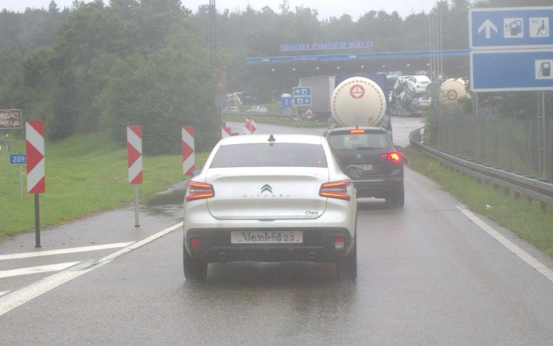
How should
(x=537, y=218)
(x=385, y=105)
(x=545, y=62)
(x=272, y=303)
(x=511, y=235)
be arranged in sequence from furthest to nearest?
1. (x=385, y=105)
2. (x=545, y=62)
3. (x=537, y=218)
4. (x=511, y=235)
5. (x=272, y=303)

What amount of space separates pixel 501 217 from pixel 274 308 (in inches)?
532

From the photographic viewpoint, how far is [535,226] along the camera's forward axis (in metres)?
22.3

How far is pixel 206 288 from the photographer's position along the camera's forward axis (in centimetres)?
1379

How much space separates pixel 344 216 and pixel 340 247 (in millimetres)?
303

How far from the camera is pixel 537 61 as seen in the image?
1783 inches

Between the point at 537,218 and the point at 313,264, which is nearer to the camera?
the point at 313,264

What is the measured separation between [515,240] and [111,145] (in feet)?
19.1

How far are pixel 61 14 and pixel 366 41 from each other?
3479 centimetres

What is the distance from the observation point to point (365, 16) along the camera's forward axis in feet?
178

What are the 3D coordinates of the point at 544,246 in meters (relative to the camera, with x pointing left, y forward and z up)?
(-3.63, 19.67, -0.99)

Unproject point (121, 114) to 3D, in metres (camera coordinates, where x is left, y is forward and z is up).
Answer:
(2.65, 25.12, 1.00)

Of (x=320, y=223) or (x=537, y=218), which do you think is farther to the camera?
(x=537, y=218)

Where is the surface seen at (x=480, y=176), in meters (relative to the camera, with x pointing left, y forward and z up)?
(-5.60, 39.90, -0.11)

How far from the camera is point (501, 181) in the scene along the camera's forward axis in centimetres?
3519

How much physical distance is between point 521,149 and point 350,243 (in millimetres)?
19579

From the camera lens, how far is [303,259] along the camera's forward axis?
45.1ft

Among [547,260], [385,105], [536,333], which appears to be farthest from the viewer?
[385,105]

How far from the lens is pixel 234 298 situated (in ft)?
45.3

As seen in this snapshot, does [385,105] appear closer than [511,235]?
No

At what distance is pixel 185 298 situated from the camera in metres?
13.8

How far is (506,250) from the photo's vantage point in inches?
747

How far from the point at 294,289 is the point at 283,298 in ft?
0.50
